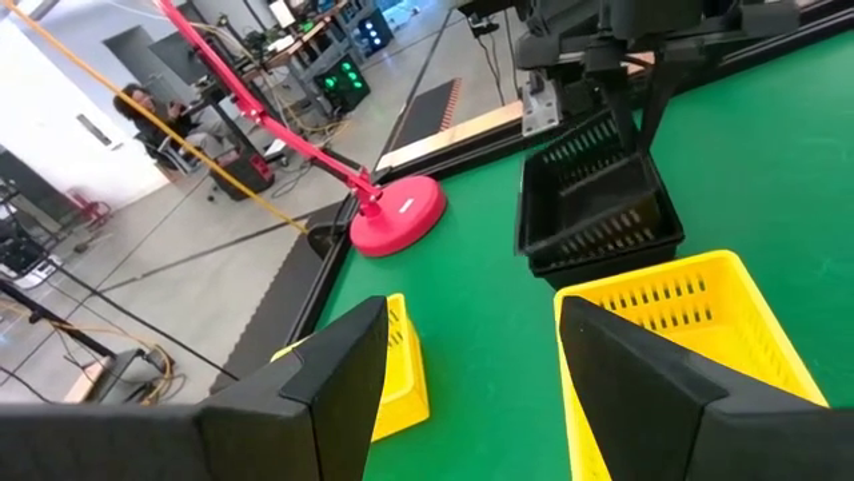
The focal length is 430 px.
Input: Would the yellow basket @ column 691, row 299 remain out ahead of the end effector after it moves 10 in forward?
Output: no
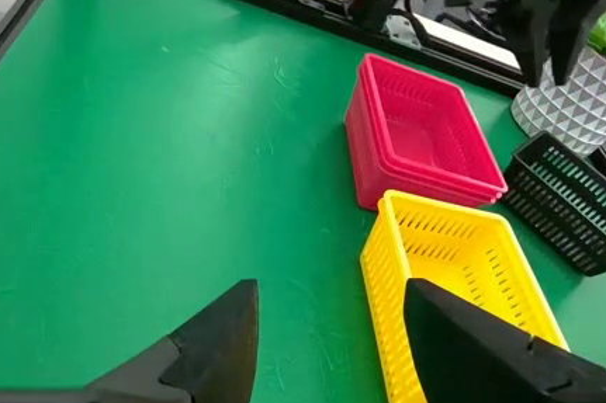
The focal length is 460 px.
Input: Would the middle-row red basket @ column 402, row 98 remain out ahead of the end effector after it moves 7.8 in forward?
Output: yes
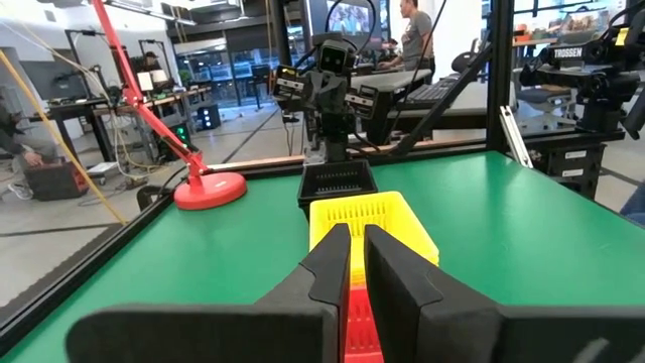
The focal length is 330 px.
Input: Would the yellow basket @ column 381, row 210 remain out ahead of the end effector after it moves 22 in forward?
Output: no
